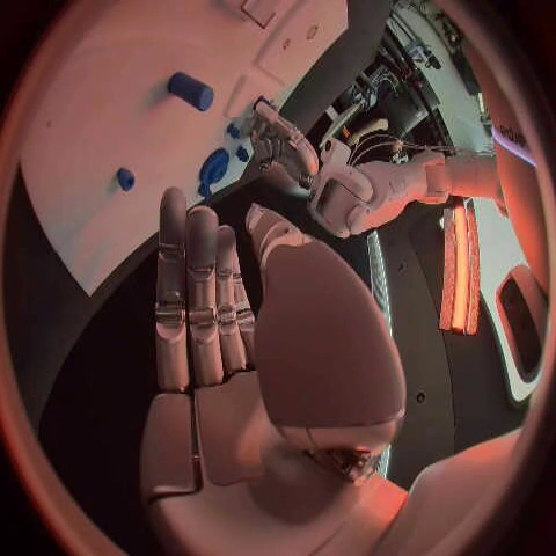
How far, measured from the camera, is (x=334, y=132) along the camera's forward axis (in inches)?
50.59

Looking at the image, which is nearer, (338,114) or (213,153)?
(213,153)

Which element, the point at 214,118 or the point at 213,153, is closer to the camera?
the point at 214,118

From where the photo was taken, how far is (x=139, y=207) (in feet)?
0.473

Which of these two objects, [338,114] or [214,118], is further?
[338,114]

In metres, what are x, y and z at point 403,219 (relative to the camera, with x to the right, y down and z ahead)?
(2.099, -0.761, 1.952)

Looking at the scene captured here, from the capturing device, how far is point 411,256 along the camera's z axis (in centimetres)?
159.2

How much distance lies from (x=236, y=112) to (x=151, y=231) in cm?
19.4

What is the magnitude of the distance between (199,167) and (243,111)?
97 millimetres

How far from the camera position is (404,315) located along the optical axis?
1.369 m

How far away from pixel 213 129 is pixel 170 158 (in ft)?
0.227

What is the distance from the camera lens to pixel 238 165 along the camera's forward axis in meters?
0.328

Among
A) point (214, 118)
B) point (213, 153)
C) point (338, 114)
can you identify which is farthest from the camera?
point (338, 114)

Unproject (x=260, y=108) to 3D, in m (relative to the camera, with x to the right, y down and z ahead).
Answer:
(-0.021, -0.200, 0.178)

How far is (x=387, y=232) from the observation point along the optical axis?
2125 millimetres

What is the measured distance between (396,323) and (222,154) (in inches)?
77.29

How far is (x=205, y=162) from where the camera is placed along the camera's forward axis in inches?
8.24

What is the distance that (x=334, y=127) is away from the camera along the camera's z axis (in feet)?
4.064

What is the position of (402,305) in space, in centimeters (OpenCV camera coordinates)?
(148.7, 25.2, 144.1)

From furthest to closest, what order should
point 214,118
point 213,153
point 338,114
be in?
point 338,114 → point 213,153 → point 214,118

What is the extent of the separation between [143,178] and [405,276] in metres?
2.307

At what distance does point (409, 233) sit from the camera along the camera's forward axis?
1763 mm

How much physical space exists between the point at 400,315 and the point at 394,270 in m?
0.569
